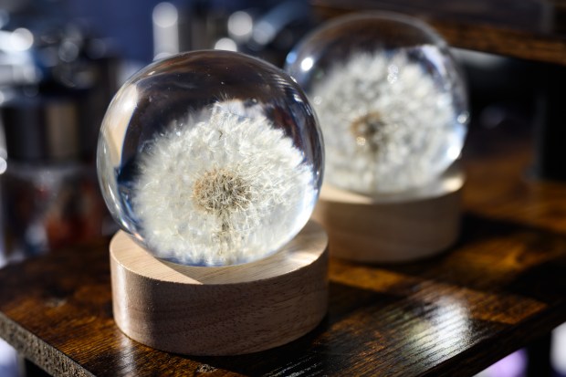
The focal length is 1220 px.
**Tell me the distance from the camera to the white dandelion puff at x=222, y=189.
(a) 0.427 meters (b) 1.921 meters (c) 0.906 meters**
a

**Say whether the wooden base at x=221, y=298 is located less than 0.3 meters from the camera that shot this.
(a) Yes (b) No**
b

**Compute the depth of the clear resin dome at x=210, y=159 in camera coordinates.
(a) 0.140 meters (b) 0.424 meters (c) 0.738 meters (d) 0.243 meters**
b

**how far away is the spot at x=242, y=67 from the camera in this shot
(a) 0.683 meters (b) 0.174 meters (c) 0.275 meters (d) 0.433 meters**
d

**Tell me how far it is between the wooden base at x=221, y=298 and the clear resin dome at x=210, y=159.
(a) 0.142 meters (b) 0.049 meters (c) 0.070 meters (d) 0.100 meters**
b

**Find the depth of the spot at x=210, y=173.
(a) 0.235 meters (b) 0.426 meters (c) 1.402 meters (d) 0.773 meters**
b

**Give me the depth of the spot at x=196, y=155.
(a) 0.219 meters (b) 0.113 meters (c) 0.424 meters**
c

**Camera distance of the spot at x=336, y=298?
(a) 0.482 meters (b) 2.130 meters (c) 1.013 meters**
a

